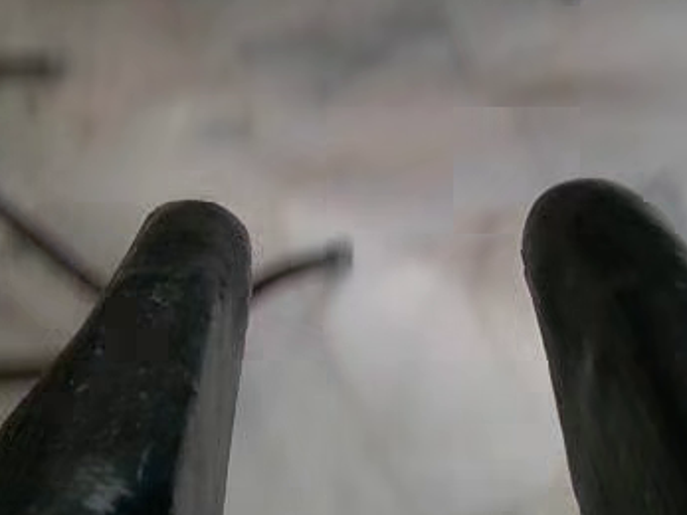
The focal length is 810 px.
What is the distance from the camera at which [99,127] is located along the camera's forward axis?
884 millimetres

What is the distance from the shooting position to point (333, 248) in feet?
2.677

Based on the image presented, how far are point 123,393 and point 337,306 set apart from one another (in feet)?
2.425

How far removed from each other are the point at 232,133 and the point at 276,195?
9.2 centimetres

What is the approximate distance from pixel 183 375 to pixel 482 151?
803mm

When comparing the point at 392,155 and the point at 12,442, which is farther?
the point at 392,155

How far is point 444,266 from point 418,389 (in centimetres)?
12.5

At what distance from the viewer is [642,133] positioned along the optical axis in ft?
2.750

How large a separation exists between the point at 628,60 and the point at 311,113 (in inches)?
13.96

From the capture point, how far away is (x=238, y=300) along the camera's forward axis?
0.304ft

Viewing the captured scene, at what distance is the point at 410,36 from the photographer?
0.897m

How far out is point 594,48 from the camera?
2.869 ft

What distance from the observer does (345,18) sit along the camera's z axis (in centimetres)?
91.4

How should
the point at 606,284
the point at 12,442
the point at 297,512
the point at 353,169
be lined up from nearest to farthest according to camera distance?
the point at 12,442 < the point at 606,284 < the point at 297,512 < the point at 353,169

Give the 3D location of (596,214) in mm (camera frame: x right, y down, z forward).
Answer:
(30, -5, 94)

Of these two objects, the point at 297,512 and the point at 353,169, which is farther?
the point at 353,169

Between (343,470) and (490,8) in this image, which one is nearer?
(343,470)

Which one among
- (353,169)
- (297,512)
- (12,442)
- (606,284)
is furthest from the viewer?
(353,169)

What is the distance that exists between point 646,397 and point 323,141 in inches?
31.59

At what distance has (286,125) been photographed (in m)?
0.866

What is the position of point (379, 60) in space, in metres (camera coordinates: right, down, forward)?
(0.040, -0.223, 0.889)

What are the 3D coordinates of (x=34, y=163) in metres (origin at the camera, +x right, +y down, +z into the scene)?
(-0.343, -0.105, 0.873)

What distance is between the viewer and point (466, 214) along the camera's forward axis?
0.819 m
